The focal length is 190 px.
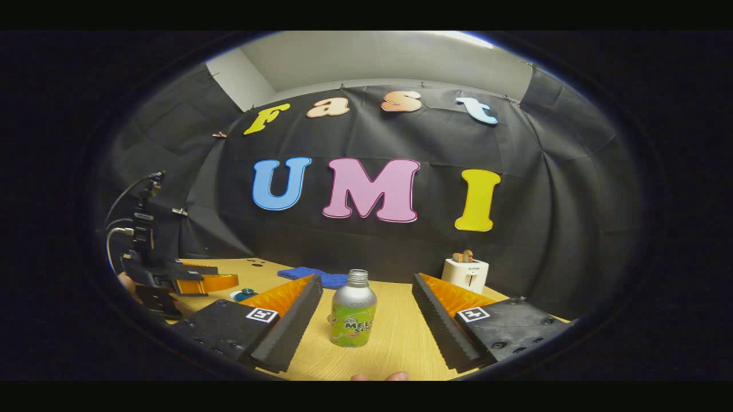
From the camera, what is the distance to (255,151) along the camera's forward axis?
3.267 ft

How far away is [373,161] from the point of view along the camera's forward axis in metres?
0.834

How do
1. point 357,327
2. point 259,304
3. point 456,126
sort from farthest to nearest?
point 456,126
point 357,327
point 259,304

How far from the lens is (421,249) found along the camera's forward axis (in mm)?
761

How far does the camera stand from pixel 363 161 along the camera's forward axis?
84.5 cm

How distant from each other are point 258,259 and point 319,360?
2.921 feet

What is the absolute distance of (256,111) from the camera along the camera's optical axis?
1089 mm

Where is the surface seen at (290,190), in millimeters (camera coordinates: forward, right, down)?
(911, -373, -200)

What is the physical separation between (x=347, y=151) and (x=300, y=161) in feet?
0.873

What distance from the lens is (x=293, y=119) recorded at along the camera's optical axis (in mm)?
971

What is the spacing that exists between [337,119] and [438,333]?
1124mm

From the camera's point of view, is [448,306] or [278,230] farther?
[278,230]

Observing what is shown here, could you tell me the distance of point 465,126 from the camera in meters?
0.742

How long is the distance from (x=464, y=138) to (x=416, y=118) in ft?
0.879

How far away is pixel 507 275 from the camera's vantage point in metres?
0.650

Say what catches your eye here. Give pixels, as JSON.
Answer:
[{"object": "uncapped water bottle", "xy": [353, 310]}]

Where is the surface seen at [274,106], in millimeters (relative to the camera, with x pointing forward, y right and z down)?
(1046, -665, -1012)

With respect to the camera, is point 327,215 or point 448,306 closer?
point 448,306
